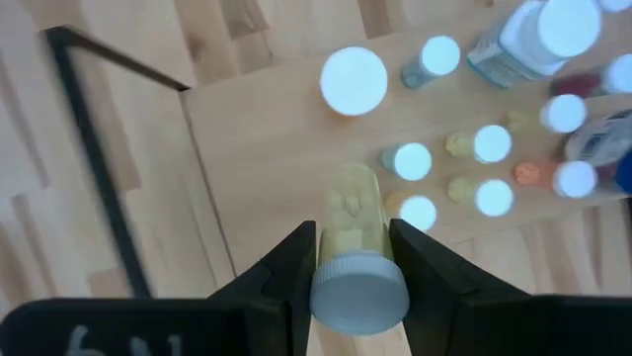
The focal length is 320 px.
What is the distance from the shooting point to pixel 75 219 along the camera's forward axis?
0.33 meters

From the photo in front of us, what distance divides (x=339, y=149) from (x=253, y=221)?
10.1cm

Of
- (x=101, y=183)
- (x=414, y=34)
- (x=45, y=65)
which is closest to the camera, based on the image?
(x=101, y=183)

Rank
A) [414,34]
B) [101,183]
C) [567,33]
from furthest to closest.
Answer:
[414,34], [567,33], [101,183]

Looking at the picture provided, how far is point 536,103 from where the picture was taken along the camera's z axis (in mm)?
282

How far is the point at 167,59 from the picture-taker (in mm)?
317

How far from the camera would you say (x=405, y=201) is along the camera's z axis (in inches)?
9.06

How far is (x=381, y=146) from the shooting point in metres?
0.28

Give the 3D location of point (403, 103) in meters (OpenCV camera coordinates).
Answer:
(0.074, -0.068, 0.281)

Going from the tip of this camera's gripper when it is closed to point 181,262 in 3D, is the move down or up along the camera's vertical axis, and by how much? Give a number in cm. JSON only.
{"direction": "down", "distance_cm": 6.9}

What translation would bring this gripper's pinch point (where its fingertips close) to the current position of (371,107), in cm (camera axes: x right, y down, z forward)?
(2.5, -6.8, 10.6)

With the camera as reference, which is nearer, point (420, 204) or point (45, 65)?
point (420, 204)

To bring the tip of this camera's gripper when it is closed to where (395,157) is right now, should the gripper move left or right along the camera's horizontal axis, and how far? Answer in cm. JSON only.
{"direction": "right", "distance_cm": 4.3}

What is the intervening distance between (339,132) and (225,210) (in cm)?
12.4

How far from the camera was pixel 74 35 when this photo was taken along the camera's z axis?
0.493 ft

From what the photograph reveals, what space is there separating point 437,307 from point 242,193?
238 mm

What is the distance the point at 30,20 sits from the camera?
311 millimetres

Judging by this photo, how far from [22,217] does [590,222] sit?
603 mm

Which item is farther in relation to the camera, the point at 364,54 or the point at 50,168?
the point at 50,168

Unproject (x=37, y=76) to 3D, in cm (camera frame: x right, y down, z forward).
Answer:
(-28.3, -10.4, 31.7)

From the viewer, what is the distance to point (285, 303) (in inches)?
2.37

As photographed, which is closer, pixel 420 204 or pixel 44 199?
pixel 420 204

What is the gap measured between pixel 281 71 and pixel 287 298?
9.73 inches

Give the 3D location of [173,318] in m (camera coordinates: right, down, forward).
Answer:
(-0.016, 0.015, 0.035)

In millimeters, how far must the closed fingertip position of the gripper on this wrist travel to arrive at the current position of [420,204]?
134

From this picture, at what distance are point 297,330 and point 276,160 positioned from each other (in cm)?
22.1

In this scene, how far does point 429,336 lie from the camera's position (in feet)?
0.25
